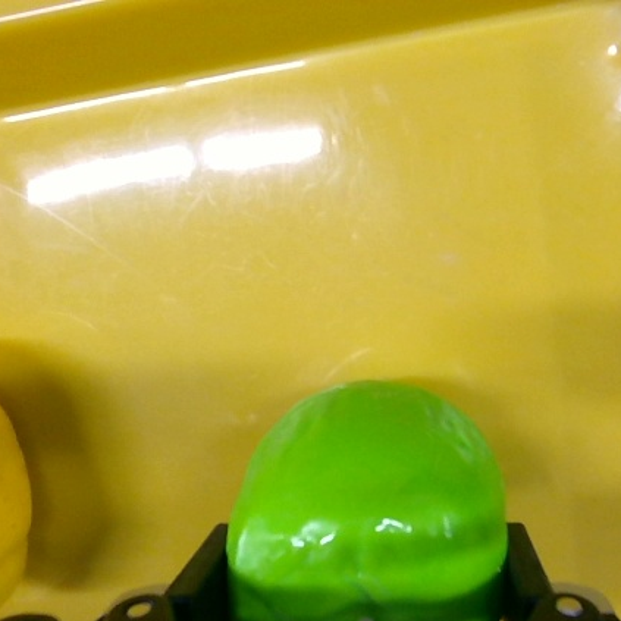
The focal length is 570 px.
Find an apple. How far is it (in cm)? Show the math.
Position in the image: (366, 536)
Edge pixels: (226, 543), (507, 543)
Apparent size = 507 - 226 = 281 px
True size ~ 6.4 cm
Depth = focal length * true size / apparent size = 570 * 6.4 / 281 = 13.0 cm
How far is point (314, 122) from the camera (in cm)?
16.7
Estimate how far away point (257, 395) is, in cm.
18.6
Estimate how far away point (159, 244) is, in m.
0.179
